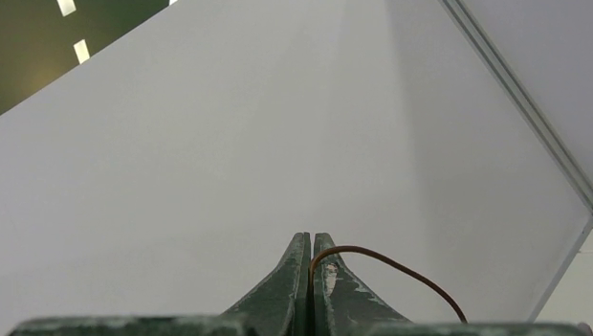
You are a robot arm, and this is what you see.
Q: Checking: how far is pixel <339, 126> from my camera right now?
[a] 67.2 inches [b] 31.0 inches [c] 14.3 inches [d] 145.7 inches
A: b
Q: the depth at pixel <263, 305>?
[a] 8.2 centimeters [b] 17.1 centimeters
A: a
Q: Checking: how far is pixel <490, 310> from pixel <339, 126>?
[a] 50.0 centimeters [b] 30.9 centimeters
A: a
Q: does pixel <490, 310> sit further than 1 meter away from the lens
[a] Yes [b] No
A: b
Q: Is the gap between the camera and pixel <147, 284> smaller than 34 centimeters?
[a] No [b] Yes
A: a
